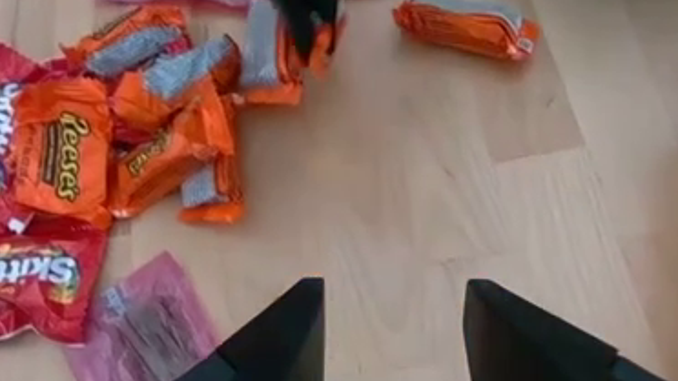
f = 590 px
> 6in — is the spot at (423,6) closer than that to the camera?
no
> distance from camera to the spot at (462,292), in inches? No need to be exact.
Somewhere near 11in.
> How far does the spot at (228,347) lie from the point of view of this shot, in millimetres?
About 74mm from the camera.
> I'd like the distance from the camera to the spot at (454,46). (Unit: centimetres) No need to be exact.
It's roughly 32cm from the lens.
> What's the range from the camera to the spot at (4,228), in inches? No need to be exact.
About 12in.
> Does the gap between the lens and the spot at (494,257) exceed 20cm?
yes
